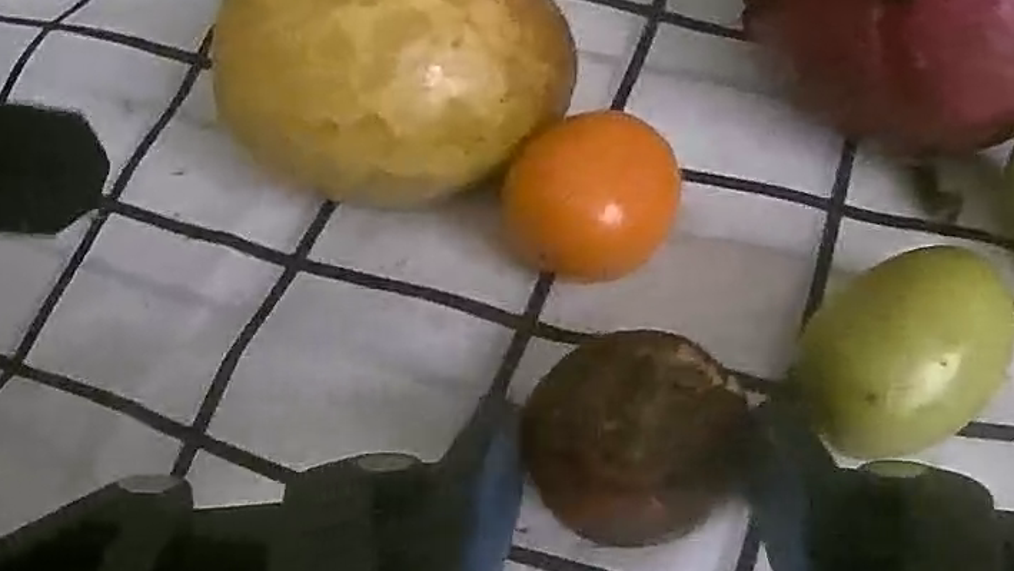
Q: Relative to the photo, should the dark brown fruit @ [638, 422] be pushed down or up so it arrives at the tiny orange fruit @ [591, 196]?
A: Up.
Q: Is the tiny orange fruit @ [591, 196] small enough across to fit between gripper fingers set to 2 inches? Write 1 for yes and 0 for no.
A: 1
Q: Is the dark brown fruit @ [638, 422] more than 3 inches wide? Write 1 for yes and 0 for no.
A: 0
